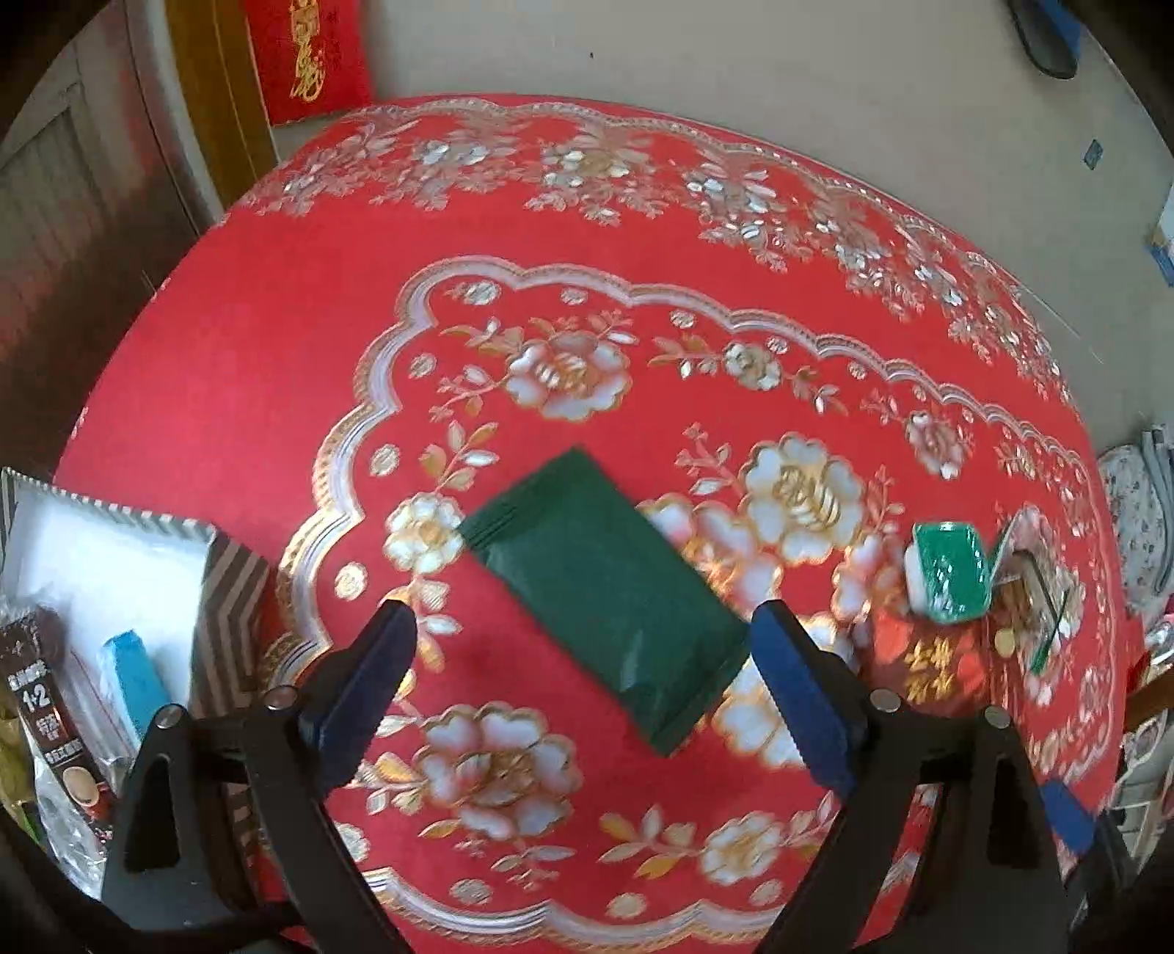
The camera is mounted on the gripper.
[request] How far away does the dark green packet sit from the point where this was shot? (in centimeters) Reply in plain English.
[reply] Somewhere near 13.5 cm.
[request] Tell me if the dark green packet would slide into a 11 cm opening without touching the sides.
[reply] Yes.
